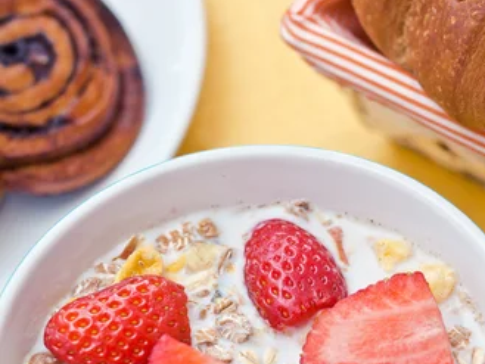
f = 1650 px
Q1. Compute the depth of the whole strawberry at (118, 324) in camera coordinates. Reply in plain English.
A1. The whole strawberry at (118, 324) appears at a camera distance of 419 mm.

